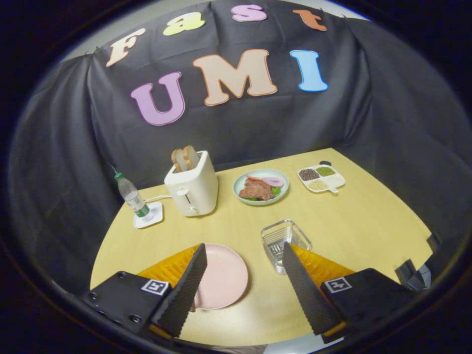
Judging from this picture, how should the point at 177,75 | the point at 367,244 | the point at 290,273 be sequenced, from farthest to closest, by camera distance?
1. the point at 177,75
2. the point at 367,244
3. the point at 290,273

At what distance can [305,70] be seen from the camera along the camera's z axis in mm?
573

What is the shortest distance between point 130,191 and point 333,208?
0.677 metres

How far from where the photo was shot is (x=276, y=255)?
1.017 ft

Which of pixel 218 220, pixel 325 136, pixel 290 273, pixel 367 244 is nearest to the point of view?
pixel 290 273

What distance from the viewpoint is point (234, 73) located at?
1.983ft

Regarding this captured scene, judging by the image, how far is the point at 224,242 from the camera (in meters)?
0.410

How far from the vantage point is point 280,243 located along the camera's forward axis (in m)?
0.336

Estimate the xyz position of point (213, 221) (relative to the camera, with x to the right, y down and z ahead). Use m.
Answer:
(-0.073, 0.160, 0.494)

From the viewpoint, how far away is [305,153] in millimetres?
784

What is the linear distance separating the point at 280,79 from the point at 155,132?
2.255 ft

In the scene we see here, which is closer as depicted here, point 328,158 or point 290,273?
point 290,273

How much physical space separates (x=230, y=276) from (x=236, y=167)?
65.1cm

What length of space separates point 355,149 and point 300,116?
1.359 feet

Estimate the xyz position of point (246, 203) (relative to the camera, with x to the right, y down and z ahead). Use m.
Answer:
(0.034, 0.102, 0.539)

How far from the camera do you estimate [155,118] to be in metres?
0.702

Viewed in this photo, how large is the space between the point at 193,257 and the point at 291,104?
0.810 meters

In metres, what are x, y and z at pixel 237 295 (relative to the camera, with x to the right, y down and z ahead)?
(-0.004, 0.289, 0.251)

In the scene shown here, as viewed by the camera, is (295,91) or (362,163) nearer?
(295,91)

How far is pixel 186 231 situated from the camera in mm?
474

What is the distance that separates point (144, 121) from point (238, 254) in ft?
2.680

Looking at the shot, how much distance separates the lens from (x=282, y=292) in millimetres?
242

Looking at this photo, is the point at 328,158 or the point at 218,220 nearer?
the point at 218,220
